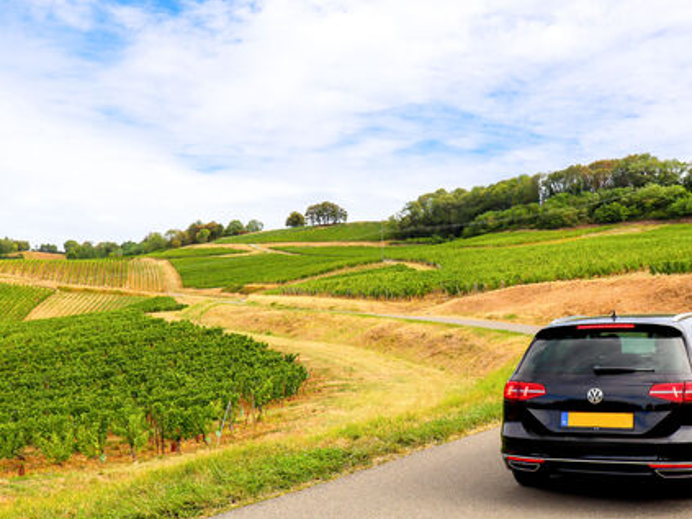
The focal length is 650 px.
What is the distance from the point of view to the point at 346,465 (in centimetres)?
770

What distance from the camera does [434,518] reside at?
5.65 meters

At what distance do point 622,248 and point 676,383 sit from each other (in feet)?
193

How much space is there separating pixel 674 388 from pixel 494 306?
116 feet

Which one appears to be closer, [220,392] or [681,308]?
[220,392]

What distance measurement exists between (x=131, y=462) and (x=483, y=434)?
30.8 ft

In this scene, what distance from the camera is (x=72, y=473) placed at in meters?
13.9

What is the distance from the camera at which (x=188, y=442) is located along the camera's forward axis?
1768cm

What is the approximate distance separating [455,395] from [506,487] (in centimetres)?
739

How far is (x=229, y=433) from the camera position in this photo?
17.9 m

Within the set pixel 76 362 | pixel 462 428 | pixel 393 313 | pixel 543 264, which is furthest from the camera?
pixel 543 264

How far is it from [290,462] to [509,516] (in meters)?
2.70

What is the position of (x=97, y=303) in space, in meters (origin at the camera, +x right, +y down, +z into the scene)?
(-27.95, 5.01, 72.82)

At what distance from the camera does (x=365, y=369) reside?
25403mm

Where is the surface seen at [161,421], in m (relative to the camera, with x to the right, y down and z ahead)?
(-4.56, 4.00, 15.87)

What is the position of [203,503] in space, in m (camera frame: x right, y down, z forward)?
(-1.35, 2.32, 6.08)

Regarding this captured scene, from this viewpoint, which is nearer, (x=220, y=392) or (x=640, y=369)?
(x=640, y=369)

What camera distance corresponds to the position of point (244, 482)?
6.67 m

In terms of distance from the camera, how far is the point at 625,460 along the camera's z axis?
575 centimetres

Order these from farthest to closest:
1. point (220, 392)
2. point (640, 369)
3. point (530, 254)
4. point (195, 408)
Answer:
point (530, 254) → point (220, 392) → point (195, 408) → point (640, 369)

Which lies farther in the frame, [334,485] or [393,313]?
[393,313]

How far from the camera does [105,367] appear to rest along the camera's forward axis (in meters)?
27.6

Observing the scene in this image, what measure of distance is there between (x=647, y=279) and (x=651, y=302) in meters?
3.42
